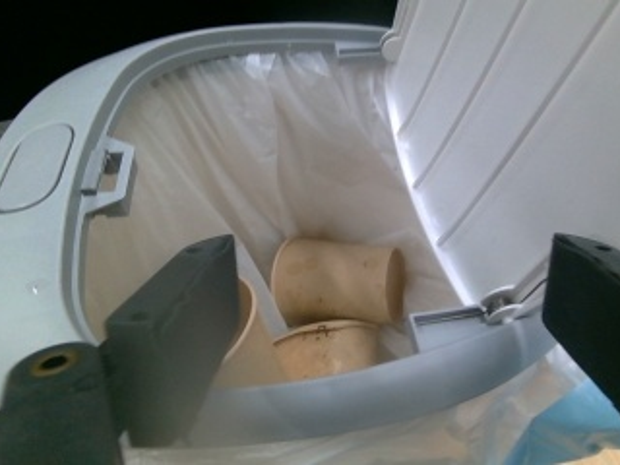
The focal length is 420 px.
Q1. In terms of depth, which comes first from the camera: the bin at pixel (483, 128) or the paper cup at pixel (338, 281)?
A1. the bin

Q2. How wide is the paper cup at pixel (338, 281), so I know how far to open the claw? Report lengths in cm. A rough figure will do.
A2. about 5 centimetres

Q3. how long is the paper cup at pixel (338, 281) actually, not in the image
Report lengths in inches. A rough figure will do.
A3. about 4 inches

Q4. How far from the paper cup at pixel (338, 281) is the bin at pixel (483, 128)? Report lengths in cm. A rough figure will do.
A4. about 17 centimetres

